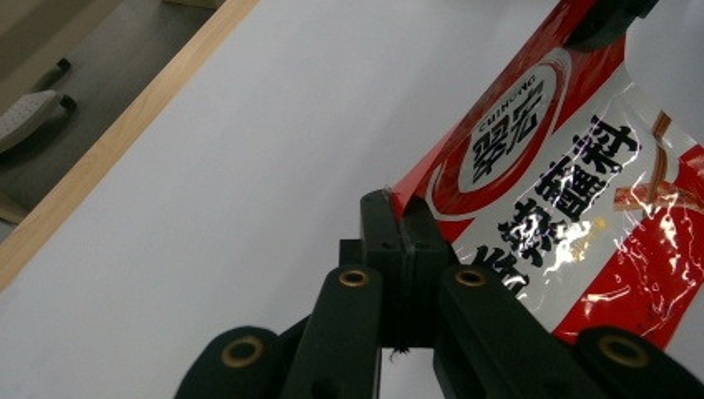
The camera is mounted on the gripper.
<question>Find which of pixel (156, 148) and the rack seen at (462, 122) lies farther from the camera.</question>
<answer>I can't tell, because I don't see any rack.</answer>
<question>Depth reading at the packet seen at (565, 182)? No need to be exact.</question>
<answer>About 21 cm</answer>
